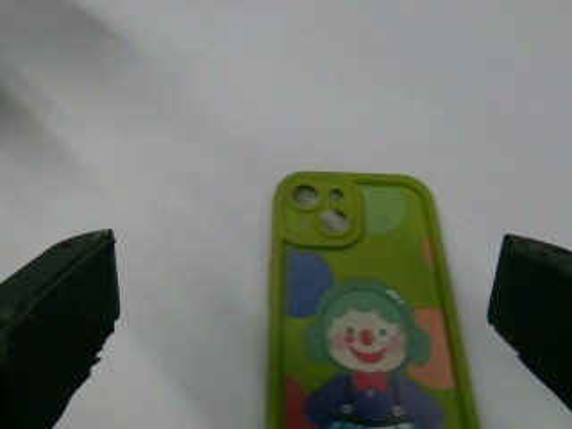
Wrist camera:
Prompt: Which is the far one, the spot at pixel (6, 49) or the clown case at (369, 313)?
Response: The spot at pixel (6, 49)

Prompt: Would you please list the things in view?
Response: A phone case, a white surface, two gripper fingers

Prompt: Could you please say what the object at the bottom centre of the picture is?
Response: It is a green phone case with a clown design on it.

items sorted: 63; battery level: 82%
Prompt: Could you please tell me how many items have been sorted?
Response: 63 items have been sorted.

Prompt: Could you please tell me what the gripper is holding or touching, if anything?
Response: The gripper isn't holding or touching anything.

